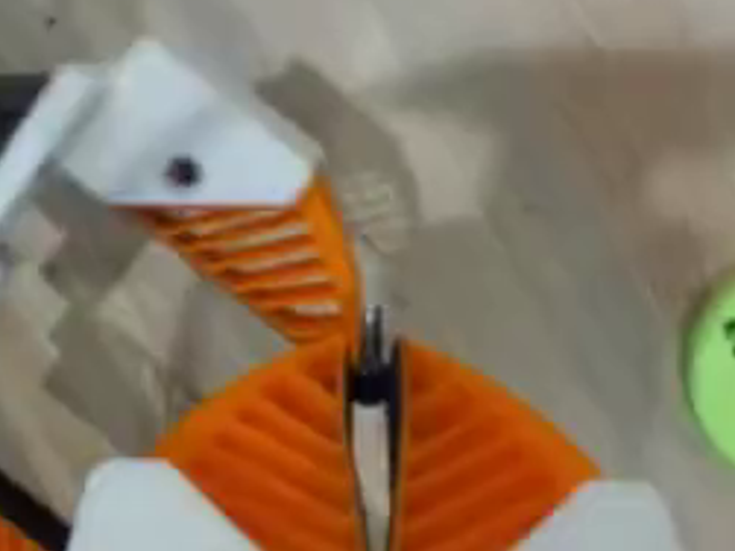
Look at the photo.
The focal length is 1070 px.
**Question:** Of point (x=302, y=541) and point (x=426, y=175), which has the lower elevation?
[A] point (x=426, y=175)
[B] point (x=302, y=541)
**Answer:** [A]

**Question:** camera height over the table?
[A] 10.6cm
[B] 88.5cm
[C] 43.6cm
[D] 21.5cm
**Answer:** [C]

